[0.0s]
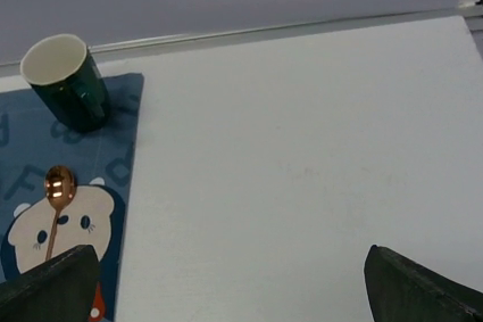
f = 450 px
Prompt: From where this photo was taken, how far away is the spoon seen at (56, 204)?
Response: approx. 548 mm

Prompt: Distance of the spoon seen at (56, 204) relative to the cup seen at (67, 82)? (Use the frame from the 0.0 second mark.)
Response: approx. 147 mm

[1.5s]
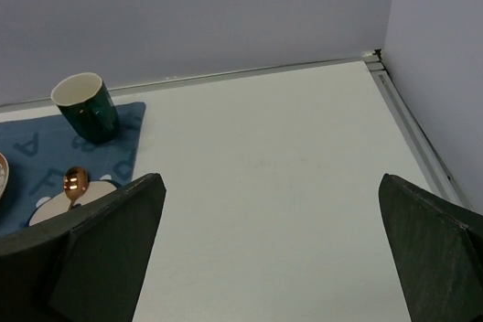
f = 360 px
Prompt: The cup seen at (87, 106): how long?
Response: approx. 127 mm

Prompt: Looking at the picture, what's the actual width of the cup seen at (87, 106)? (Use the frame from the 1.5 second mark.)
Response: approx. 78 mm

